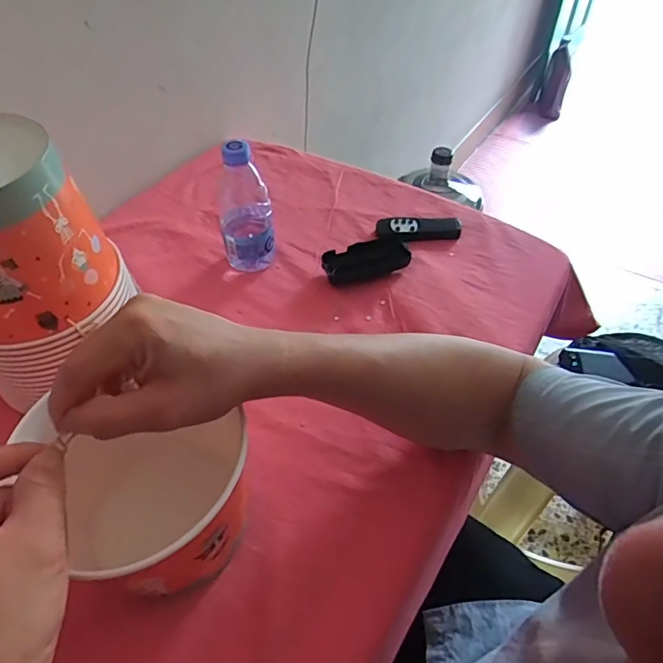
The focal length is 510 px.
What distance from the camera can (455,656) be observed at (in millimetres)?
562

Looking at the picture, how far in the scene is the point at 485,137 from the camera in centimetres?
228.7

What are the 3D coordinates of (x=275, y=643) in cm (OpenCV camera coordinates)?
(-4.5, 24.9, 40.7)

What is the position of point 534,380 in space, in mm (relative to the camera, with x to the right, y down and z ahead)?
(168, 41, 421)

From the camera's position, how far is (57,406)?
0.304 meters

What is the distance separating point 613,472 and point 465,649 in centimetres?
34.3

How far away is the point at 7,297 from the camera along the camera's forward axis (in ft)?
1.333

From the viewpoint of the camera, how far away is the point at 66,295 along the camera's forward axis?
1.424 ft

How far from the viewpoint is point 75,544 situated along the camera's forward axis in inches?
16.30

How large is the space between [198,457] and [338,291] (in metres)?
0.268

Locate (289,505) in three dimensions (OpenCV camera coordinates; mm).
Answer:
(-38, 157, 459)

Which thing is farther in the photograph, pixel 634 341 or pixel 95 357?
pixel 634 341

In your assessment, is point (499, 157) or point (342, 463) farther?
point (499, 157)

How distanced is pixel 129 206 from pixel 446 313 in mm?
481

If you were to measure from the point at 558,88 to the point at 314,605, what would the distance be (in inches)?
100.39

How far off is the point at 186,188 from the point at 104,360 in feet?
1.693

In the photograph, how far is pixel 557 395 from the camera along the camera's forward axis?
0.395 m

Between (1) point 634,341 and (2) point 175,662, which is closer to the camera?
(2) point 175,662

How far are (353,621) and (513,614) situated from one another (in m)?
0.243

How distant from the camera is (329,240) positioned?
69.3 centimetres

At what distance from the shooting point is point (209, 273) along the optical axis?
65.3cm

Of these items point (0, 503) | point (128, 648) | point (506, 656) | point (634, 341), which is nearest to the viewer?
point (0, 503)

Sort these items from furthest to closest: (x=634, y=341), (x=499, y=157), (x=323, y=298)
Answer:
(x=499, y=157) > (x=634, y=341) > (x=323, y=298)
